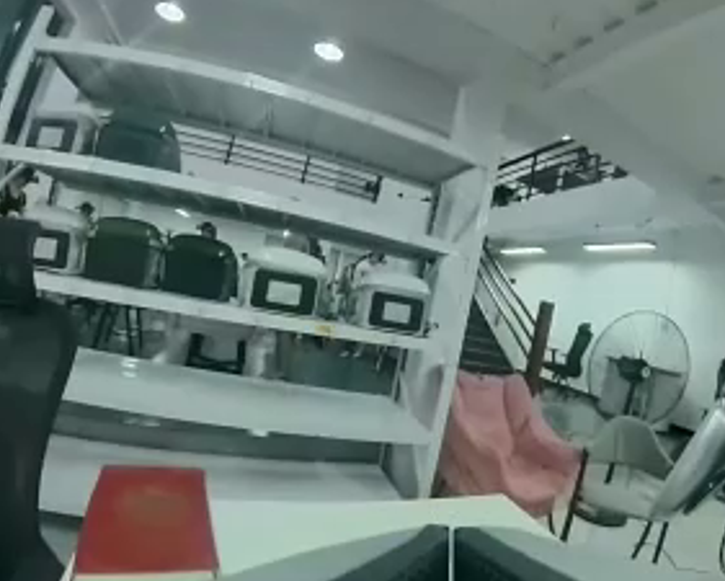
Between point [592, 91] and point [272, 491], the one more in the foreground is point [272, 491].
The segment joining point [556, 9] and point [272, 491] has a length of 3.0 meters.
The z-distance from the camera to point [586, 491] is 1.5 meters.
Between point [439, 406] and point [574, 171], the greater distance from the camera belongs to point [574, 171].
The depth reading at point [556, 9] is 1.8 meters.
